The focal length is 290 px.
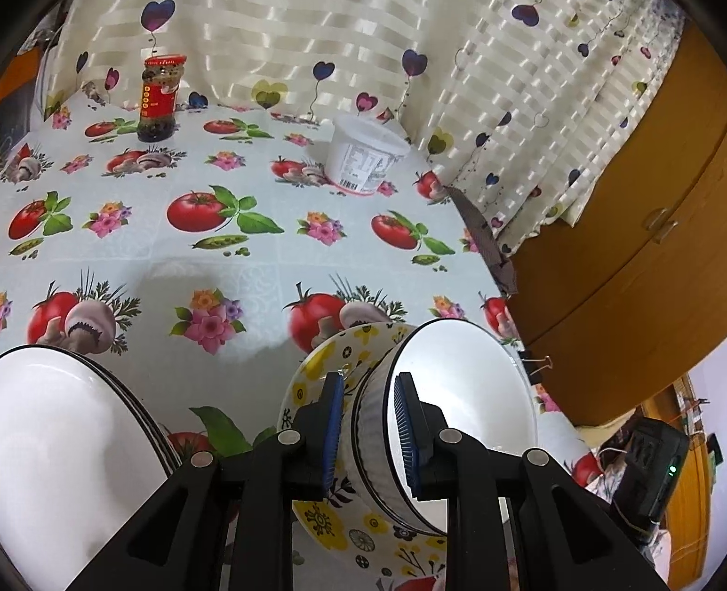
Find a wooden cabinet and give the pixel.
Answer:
(651,227)

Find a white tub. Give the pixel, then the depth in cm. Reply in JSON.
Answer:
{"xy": [363, 155], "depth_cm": 34.5}

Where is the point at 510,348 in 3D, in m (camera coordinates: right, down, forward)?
(0.186, 0.066, 0.329)

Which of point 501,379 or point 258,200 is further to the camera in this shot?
point 258,200

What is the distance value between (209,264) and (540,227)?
3.333 feet

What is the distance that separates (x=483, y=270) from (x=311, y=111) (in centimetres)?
46.7

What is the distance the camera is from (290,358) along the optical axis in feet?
0.69

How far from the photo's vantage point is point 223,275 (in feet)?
0.75

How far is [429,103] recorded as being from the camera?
1.619 feet

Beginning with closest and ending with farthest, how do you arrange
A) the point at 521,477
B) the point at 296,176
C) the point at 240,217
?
the point at 521,477, the point at 240,217, the point at 296,176

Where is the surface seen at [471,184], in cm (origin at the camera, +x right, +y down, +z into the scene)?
(32.9, -34.5, 80.2)

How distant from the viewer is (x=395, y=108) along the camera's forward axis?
554 millimetres

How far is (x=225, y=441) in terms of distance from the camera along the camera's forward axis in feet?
0.50

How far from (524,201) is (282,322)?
0.87 m

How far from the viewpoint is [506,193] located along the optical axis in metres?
0.80

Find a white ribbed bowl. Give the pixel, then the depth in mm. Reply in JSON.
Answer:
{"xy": [462, 392], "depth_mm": 153}

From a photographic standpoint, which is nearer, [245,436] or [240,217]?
[245,436]

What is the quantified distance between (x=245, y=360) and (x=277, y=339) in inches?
1.26

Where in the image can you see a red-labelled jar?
[159,98]

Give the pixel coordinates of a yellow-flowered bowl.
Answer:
(321, 364)

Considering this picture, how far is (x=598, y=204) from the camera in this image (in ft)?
2.22

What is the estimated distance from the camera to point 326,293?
0.26m
